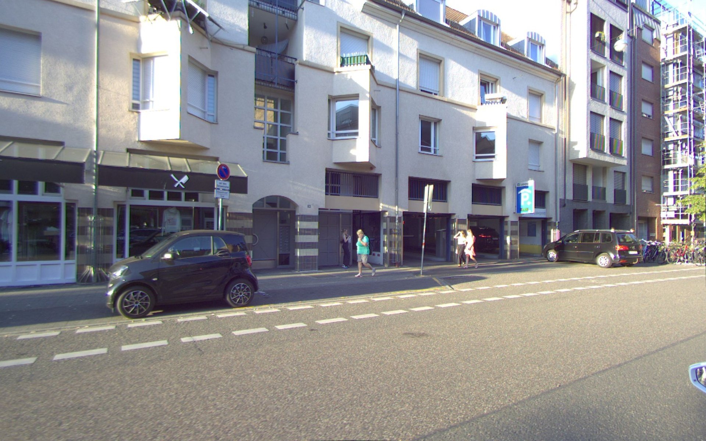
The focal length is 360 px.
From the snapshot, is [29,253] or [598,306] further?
[29,253]

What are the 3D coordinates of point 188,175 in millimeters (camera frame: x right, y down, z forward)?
(-4718, -1301, 10218)

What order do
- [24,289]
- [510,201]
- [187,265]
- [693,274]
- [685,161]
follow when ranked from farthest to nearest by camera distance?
[685,161] → [510,201] → [693,274] → [24,289] → [187,265]

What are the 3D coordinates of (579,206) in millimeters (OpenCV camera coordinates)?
(14729, -1063, 23843)

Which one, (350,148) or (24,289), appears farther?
(350,148)

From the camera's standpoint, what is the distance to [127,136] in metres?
10.6

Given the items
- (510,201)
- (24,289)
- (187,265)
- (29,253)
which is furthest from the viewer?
(510,201)

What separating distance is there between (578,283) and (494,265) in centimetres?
502

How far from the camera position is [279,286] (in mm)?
9924

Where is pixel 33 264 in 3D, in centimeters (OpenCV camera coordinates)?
(-862, 107, 969)

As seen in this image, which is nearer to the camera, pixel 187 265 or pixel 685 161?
pixel 187 265

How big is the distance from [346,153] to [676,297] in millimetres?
10390

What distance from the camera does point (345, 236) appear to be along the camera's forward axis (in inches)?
581

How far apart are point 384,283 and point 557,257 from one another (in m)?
13.3

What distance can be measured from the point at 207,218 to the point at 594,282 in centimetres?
1449

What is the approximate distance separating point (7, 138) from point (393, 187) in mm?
12326

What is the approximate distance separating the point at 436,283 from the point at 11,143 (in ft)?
39.2

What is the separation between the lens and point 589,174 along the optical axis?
2548cm

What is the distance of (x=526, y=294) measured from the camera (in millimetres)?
8786

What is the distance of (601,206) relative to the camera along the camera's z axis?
2463 centimetres

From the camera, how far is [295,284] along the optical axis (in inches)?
398

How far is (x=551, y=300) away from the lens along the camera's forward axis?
7.95 meters

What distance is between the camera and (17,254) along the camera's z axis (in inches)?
388
